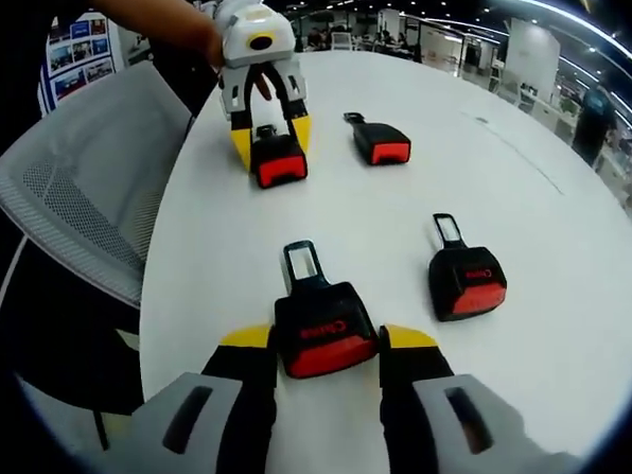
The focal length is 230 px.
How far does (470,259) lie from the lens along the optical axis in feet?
0.42

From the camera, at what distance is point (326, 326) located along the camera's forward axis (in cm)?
10.9

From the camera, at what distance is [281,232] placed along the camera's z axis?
7.35 inches

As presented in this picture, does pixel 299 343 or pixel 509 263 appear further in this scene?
pixel 509 263

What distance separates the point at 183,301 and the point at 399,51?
5.20m

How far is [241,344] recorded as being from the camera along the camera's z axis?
0.09m

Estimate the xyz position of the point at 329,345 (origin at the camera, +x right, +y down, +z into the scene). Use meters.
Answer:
(0.006, 0.052, 0.100)

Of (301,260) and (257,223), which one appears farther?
(257,223)

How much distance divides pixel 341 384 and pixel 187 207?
22.2cm

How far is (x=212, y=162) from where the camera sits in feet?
0.88

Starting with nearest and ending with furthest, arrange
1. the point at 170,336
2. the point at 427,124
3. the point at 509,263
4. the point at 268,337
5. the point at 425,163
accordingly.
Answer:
the point at 268,337 < the point at 170,336 < the point at 509,263 < the point at 425,163 < the point at 427,124

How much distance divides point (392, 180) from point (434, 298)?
13.5 centimetres

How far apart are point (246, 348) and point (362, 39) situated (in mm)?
5266

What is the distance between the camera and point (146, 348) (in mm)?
122

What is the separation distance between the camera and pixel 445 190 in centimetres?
21.3

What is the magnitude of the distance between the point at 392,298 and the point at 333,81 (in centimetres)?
61.6

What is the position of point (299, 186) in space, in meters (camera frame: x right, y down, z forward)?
(-0.017, -0.052, 0.224)

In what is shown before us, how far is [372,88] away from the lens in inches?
18.59

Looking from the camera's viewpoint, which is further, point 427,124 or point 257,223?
point 427,124

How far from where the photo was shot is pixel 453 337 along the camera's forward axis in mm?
122

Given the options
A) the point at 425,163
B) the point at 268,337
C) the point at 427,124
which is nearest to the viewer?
the point at 268,337

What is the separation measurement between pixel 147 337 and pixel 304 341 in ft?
0.43

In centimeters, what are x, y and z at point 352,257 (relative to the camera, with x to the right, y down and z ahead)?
(2.8, 1.5, 16.9)
